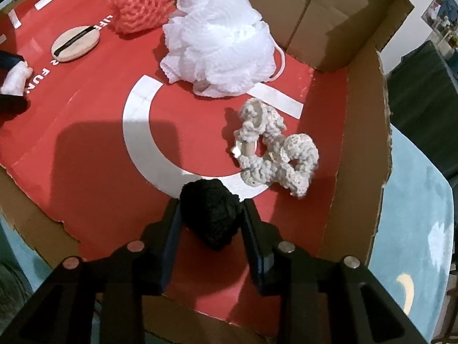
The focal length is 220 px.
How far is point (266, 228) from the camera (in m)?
0.09
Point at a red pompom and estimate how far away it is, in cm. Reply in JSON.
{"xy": [139, 4], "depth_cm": 15.6}
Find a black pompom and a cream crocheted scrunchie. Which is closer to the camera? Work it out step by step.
Black pompom: at (210, 214), depth ≈ 10.2 cm
Cream crocheted scrunchie: at (273, 151), depth ≈ 14.5 cm
Compare the depths: 10.2 < 14.5
Answer: black pompom
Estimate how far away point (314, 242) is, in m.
0.11
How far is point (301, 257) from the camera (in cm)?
6.8
